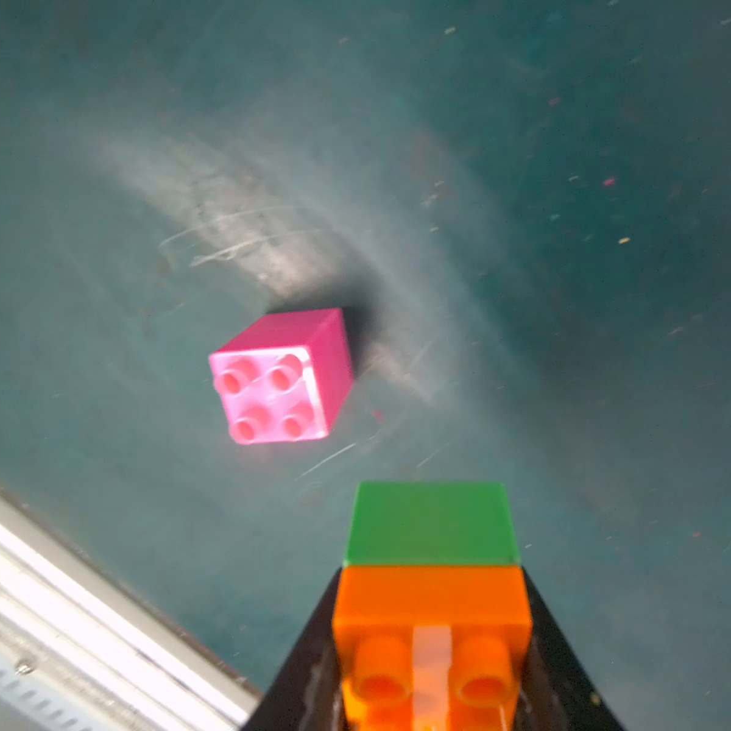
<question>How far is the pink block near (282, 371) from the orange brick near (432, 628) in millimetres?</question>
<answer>84</answer>
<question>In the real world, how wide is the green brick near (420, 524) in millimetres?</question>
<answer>16</answer>
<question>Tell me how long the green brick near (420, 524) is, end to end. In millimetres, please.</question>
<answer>32</answer>
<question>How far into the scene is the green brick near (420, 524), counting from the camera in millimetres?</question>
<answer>83</answer>
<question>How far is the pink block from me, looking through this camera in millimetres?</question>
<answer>129</answer>
